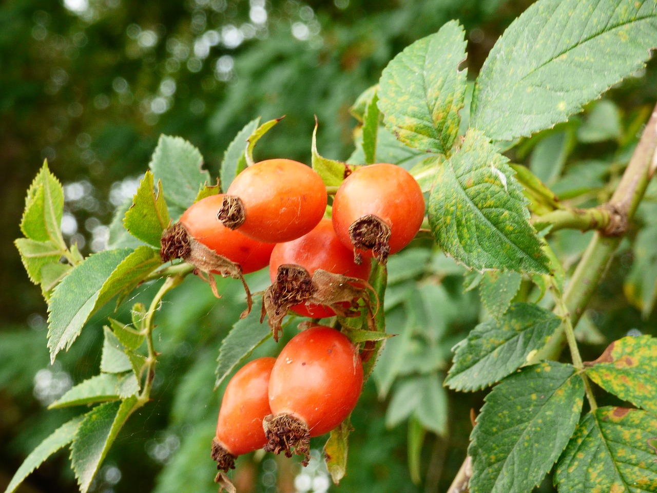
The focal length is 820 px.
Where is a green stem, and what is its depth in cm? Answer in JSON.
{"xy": [150, 338], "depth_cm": 16.3}
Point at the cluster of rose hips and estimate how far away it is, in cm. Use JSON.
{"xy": [297, 285], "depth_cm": 13.7}
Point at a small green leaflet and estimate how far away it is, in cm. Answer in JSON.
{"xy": [483, 211], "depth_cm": 13.9}
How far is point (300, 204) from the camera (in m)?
0.14
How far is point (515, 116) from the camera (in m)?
0.15
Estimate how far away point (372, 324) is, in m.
0.14
